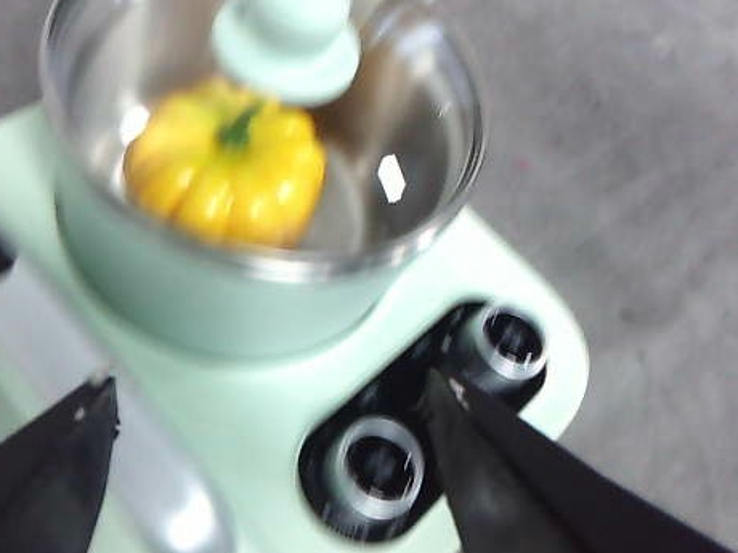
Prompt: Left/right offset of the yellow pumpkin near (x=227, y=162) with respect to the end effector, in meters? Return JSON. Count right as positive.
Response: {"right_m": -0.020}

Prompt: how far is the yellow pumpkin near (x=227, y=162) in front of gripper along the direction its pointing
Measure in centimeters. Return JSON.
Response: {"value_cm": 16.5}

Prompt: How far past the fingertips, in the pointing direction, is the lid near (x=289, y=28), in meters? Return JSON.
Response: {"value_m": 0.125}

